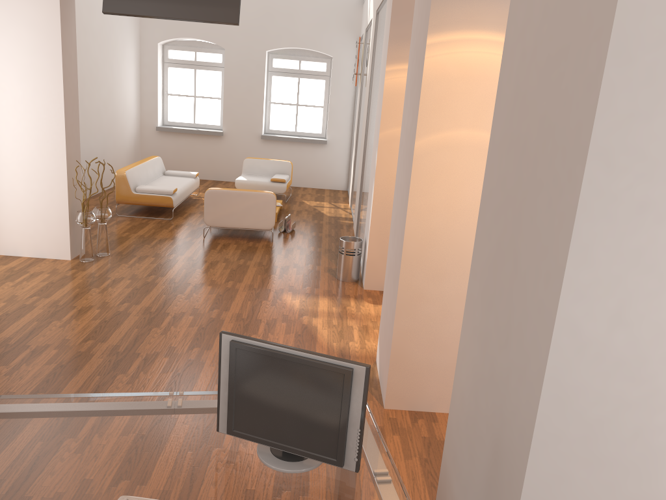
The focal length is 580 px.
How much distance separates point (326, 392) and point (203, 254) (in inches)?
205

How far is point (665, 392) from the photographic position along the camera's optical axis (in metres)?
1.26

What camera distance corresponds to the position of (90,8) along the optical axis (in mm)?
8866

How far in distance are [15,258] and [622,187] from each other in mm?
6351

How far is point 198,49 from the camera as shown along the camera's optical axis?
11.6 metres

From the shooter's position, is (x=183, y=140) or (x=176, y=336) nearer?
(x=176, y=336)

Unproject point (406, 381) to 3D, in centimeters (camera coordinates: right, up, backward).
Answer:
(47, -84, -372)

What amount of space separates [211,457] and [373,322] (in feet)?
10.9

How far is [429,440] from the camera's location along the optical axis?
346cm

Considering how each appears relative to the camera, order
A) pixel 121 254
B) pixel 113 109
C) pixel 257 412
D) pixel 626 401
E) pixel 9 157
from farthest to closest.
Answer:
pixel 113 109, pixel 121 254, pixel 9 157, pixel 257 412, pixel 626 401

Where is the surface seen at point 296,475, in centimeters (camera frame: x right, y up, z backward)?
(-12, -74, -189)

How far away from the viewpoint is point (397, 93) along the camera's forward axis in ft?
18.1

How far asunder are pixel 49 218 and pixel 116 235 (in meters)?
1.26

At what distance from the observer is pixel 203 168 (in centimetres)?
1188

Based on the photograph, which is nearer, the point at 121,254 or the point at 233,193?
the point at 121,254

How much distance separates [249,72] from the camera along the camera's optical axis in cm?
1138

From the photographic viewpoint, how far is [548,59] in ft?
4.47

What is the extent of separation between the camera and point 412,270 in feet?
11.6

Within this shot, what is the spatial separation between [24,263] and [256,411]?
502 cm

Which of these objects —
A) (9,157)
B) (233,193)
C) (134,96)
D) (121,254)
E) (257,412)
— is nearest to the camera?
(257,412)

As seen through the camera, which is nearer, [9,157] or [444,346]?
[444,346]

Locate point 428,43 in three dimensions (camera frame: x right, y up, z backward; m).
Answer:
(0.53, 1.14, -3.17)

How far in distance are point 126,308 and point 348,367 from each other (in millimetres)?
3763
